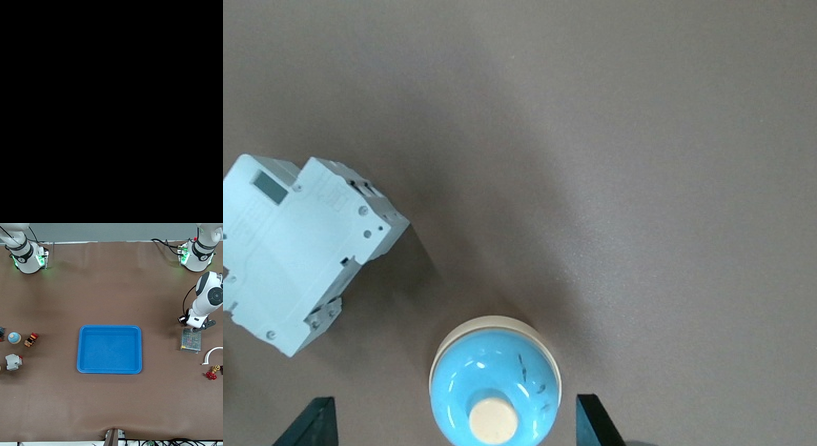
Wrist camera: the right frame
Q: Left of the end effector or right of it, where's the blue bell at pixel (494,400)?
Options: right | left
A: right
